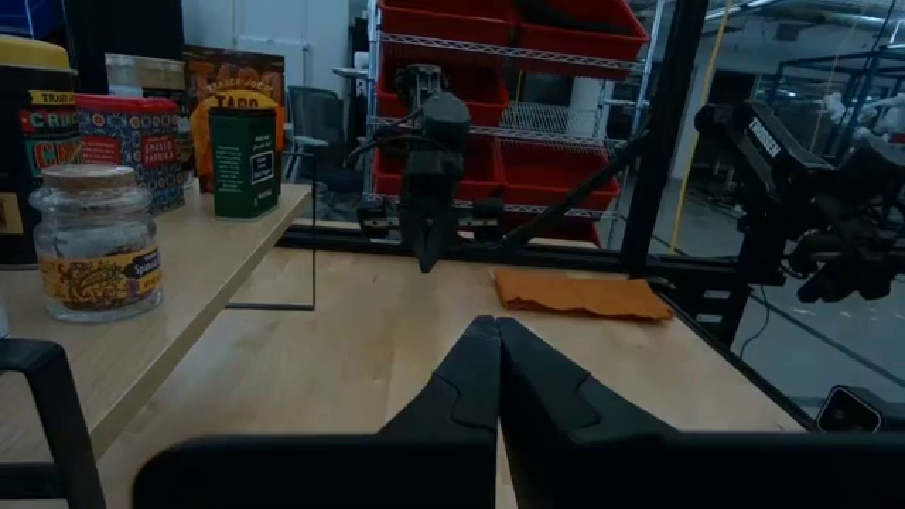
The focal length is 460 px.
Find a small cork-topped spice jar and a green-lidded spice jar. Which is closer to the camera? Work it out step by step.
Small cork-topped spice jar: pixel (99, 256), depth ≈ 18.8 cm
Green-lidded spice jar: pixel (243, 132), depth ≈ 33.2 cm
Depths: 18.8 < 33.2
Answer: small cork-topped spice jar
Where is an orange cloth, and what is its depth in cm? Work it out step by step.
Pixel: (532, 290)
Endpoints: (498, 289), (662, 301)
Apparent size = √((662 − 498)² + (301 − 289)²) = 164 px
Actual size ≈ 24.0 cm
Distance from the camera = focal length × actual size / apparent size = 460 × 24.0 / 164 = 67.3 cm
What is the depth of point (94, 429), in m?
0.135
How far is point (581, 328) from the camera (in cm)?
57.8
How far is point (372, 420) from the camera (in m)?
0.377
